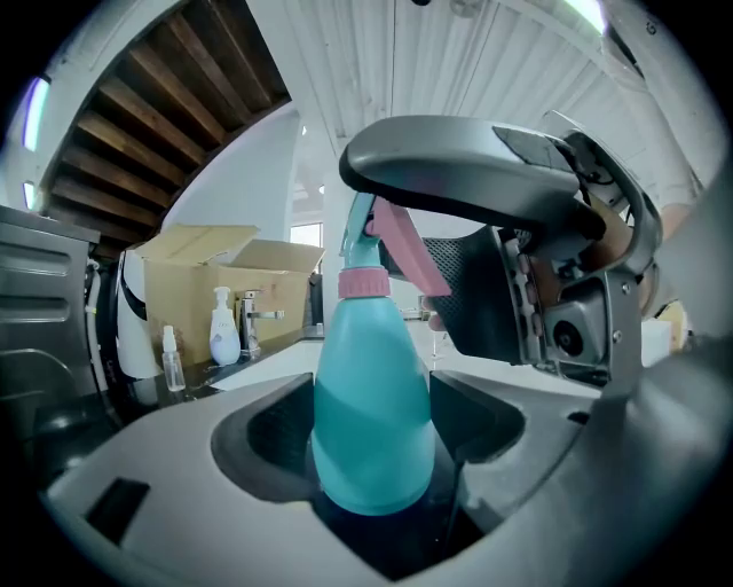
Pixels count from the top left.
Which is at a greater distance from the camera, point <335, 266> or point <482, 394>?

point <335, 266>

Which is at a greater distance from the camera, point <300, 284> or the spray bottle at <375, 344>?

point <300, 284>

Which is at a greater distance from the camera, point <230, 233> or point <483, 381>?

point <230, 233>

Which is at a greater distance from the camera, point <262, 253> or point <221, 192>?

point <221, 192>

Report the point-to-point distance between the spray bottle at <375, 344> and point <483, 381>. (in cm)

~4.2cm

